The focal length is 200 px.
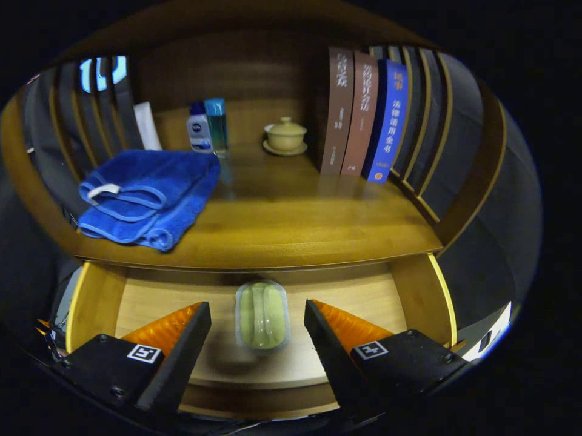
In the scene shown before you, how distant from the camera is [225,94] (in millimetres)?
324

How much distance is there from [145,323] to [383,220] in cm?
39.7

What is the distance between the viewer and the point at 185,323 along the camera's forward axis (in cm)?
9.2

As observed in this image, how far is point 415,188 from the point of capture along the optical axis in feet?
0.943

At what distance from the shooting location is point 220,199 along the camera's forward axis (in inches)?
10.29

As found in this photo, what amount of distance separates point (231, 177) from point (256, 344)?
29.0cm

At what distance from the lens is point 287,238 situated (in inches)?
8.51

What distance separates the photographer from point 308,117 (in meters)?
0.391

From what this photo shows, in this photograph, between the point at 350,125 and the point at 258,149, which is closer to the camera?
the point at 350,125

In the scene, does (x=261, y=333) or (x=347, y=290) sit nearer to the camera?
(x=261, y=333)

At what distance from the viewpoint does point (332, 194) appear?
0.949 ft

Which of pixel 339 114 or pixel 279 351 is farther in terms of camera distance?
pixel 339 114

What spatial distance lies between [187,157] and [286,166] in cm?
17.3

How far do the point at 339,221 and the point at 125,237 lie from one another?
262 millimetres

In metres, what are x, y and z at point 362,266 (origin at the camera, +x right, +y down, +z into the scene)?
(0.130, 0.096, 0.328)

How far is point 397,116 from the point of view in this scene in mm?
234

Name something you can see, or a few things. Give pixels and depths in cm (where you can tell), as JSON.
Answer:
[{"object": "pulled-out wooden drawer", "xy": [99, 299], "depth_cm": 16.1}, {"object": "small clear-wrapped green oval packet", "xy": [262, 315]}]

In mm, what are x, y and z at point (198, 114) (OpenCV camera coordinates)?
(-168, -237, 305)
